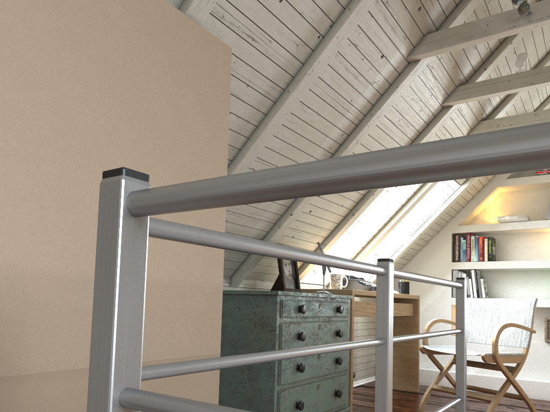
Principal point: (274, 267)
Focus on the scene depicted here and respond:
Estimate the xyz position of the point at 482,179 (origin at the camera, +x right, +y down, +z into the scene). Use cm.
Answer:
(176, -75, 401)

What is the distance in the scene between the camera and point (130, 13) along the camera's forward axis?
4.00 ft

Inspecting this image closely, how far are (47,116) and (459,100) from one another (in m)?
2.32

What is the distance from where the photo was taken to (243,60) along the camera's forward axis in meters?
1.70

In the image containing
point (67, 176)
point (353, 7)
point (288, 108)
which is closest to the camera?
point (67, 176)

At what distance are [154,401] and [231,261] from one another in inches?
90.2

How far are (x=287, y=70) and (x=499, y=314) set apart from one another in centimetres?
231

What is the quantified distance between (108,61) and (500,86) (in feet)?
7.15

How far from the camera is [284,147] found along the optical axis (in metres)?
2.19

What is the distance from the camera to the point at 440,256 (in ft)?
14.3

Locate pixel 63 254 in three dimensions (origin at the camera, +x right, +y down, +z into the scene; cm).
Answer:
(-47, -3, 105)

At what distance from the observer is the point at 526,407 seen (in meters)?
3.44

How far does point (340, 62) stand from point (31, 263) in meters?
1.53

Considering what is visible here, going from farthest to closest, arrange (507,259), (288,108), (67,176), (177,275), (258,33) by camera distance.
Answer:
(507,259) → (288,108) → (258,33) → (177,275) → (67,176)

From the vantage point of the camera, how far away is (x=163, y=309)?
1294 millimetres

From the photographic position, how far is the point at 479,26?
204 cm

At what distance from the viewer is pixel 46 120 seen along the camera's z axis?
1.03 m

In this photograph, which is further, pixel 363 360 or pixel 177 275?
pixel 363 360

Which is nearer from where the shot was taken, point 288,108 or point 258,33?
point 258,33

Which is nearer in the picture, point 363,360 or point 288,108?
point 288,108

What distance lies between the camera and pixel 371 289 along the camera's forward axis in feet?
10.5

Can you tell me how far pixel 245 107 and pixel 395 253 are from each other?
257 centimetres

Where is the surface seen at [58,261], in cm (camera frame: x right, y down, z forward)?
(-48, -1, 104)
